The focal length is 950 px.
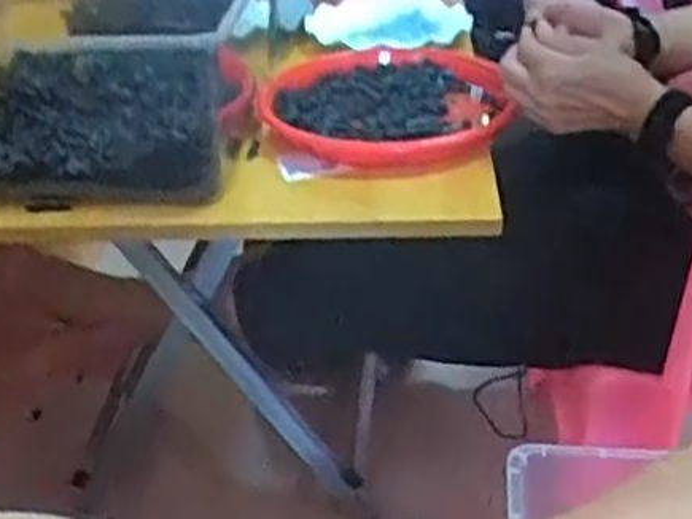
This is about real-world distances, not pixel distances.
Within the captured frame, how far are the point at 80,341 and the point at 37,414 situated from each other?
120 mm

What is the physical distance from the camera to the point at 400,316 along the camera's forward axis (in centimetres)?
115.4

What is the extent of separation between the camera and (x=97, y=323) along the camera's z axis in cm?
118.9

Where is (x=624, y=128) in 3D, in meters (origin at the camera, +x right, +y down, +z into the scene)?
(0.224, -0.106, 0.752)

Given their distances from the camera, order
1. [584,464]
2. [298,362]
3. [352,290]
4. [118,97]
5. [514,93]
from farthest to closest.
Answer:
[298,362] → [352,290] → [118,97] → [514,93] → [584,464]

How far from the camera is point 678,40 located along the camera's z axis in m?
0.97

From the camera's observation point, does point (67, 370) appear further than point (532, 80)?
Yes

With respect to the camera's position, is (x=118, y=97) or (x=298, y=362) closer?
(x=118, y=97)

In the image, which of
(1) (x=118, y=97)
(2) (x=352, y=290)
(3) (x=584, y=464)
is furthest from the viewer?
(2) (x=352, y=290)

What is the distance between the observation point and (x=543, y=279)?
1009 mm

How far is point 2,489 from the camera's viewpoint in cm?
123.9

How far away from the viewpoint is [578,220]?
891 mm

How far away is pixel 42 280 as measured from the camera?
116.5 centimetres

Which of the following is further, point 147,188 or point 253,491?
point 253,491

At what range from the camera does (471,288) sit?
1.06m

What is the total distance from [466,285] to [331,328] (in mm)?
233

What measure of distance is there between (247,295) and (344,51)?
14.12 inches

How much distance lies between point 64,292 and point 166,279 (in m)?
0.29

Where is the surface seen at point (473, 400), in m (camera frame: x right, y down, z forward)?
(0.166, 0.183, 1.226)

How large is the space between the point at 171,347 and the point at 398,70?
18.42 inches

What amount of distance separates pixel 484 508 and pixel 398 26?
0.67 m

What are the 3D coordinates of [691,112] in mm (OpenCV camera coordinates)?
(252, -107, 679)

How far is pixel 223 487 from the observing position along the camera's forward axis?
1.28 metres
